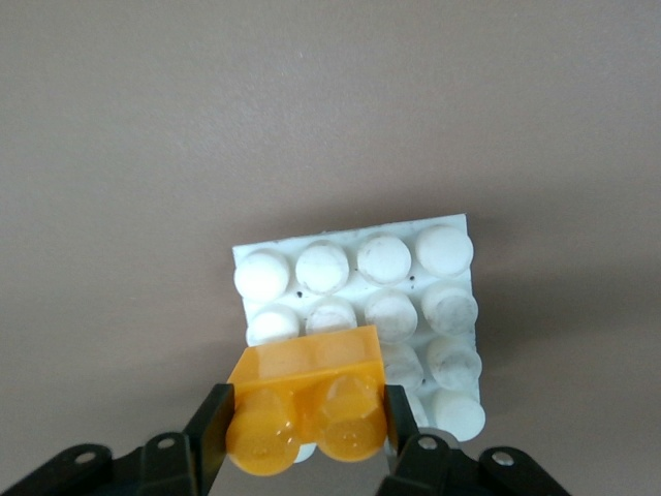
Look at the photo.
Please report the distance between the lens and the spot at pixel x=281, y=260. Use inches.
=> ~8.1 inches
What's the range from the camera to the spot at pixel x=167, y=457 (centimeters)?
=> ~10.6 centimeters
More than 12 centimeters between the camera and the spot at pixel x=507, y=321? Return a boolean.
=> true
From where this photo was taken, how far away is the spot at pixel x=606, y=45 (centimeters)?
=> ~19.9 centimeters
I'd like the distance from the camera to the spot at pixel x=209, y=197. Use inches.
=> ~8.5 inches
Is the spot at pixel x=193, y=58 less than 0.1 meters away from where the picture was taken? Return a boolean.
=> false
